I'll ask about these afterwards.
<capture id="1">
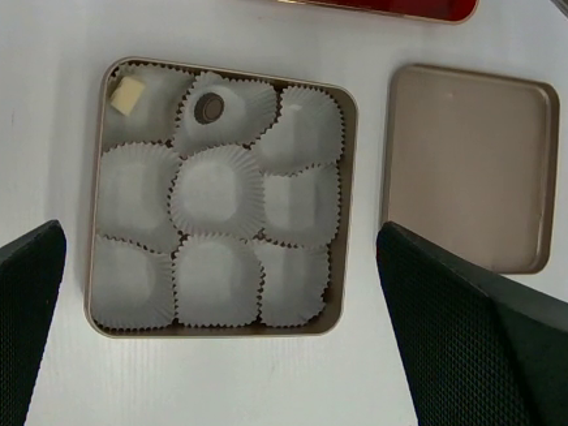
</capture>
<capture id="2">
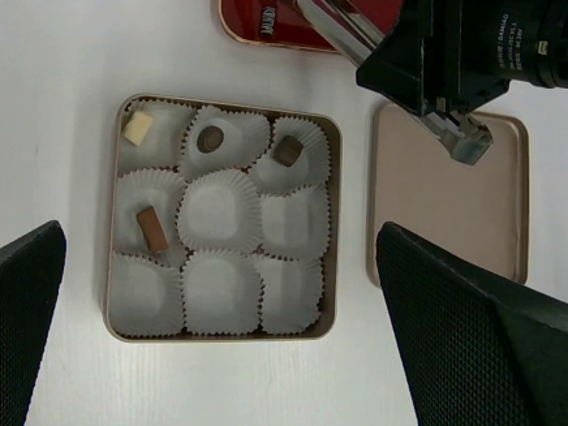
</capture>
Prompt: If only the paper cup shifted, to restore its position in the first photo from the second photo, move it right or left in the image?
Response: left

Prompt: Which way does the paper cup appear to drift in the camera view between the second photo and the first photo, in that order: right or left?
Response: left

